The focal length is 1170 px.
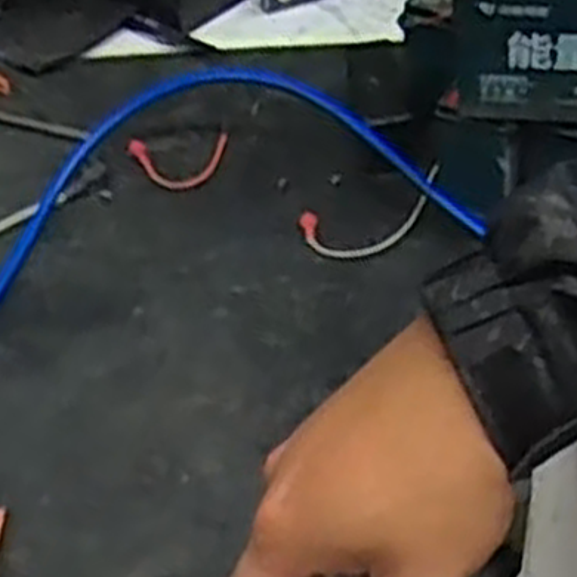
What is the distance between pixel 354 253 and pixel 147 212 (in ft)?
0.771

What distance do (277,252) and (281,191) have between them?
9.4 centimetres

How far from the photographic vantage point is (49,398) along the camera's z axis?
1133 mm

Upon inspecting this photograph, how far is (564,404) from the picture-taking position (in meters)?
0.363

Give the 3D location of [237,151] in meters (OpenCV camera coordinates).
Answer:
(-0.056, -0.154, 1.340)

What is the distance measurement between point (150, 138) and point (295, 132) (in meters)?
0.177

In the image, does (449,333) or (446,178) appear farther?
(446,178)

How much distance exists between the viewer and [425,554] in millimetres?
375

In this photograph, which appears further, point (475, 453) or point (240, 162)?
point (240, 162)

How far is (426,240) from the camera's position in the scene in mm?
1210

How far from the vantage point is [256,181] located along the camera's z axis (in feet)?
4.283

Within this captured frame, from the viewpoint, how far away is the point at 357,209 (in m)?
1.265

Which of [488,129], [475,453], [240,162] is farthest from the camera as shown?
[240,162]

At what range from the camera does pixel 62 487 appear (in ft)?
3.478

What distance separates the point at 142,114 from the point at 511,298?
1063 mm

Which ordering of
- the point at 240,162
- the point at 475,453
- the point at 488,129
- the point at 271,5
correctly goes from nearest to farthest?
the point at 475,453 → the point at 488,129 → the point at 240,162 → the point at 271,5

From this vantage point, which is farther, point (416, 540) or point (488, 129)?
point (488, 129)

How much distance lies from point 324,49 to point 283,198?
271 millimetres

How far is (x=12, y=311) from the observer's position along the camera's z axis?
3.995ft

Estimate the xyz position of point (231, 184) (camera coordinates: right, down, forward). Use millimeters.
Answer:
(-61, -115, 1313)

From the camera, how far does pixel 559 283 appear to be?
354mm

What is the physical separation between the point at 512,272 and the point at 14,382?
0.863 m

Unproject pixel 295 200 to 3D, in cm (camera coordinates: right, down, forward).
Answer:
(0.9, -9.5, 128.2)
